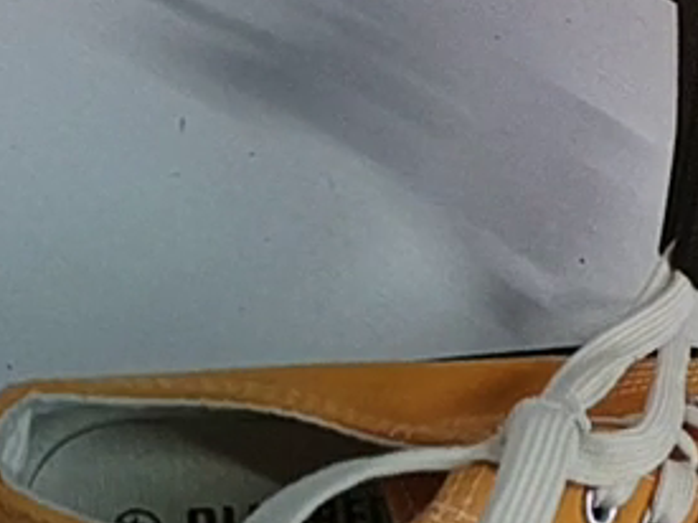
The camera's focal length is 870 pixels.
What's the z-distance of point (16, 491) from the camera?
That's 0.123 meters.

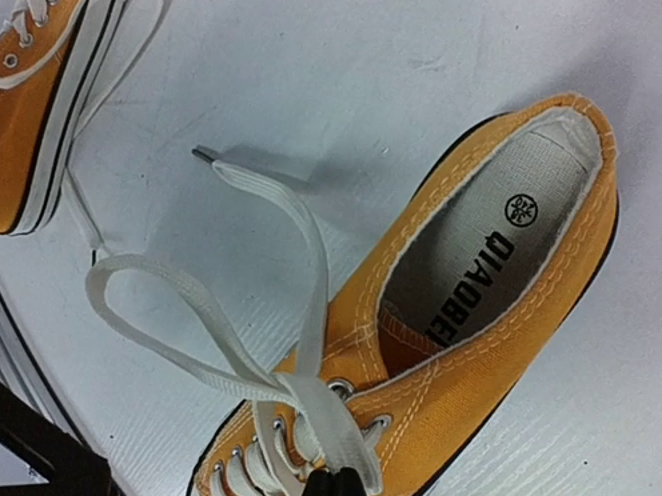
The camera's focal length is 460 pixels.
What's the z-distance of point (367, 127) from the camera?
That's 0.188 meters.

